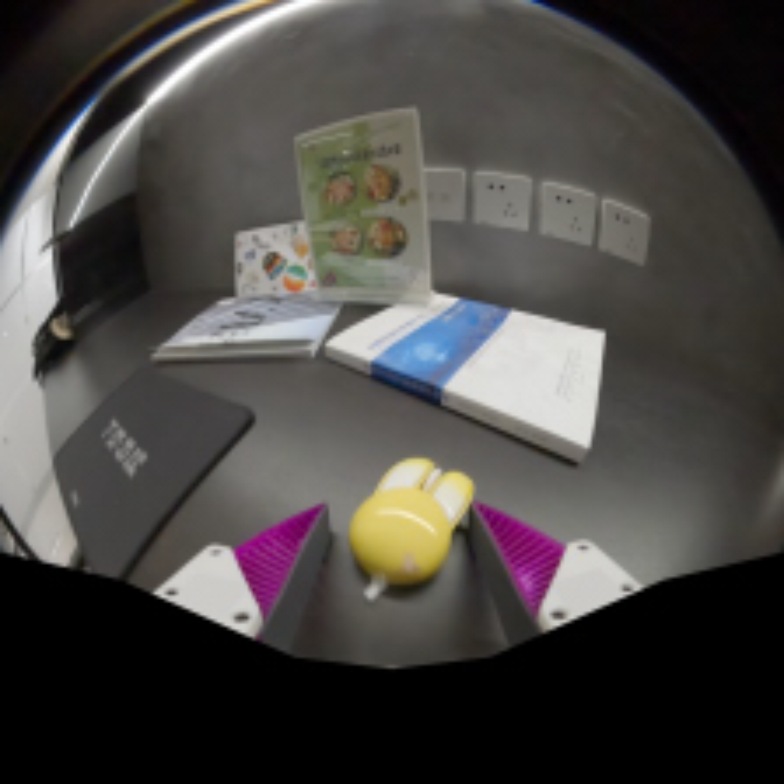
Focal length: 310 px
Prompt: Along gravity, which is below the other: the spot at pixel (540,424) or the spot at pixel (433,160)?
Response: It's the spot at pixel (540,424).

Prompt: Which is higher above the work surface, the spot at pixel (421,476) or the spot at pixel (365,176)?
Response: The spot at pixel (365,176) is higher.

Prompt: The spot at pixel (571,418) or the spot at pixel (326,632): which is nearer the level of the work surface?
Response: It's the spot at pixel (326,632).

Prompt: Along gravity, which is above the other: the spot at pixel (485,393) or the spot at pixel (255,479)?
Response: It's the spot at pixel (485,393).

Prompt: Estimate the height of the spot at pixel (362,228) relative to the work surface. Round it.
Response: It's 14 centimetres up.

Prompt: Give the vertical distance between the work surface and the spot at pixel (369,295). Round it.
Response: Its height is 3 centimetres.

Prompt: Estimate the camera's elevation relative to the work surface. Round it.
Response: It's 19 centimetres up.

